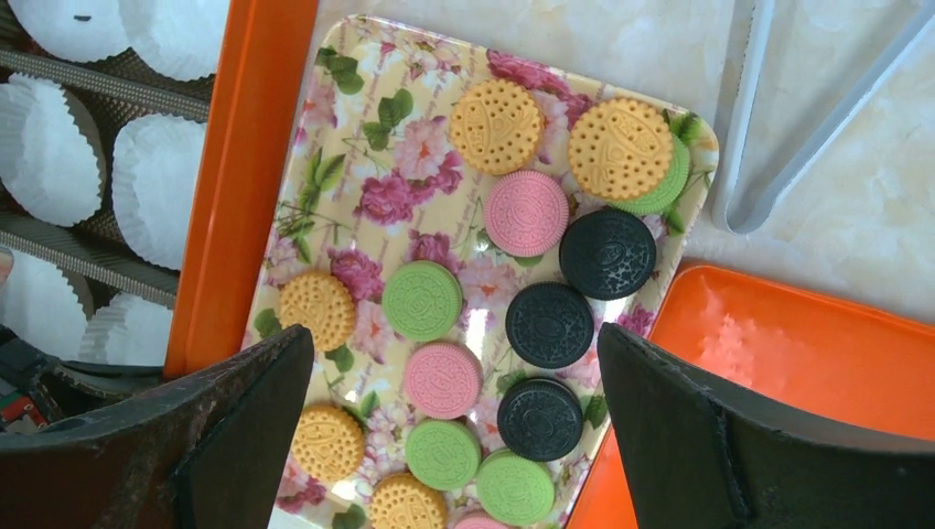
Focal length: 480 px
Going to the orange cookie at (621,137) after the green cookie at (423,289), would the gripper head left or right?
right
If I tell the robot to shift its gripper leftward in the camera frame, will that help it reach the orange cookie at (621,137)?
no
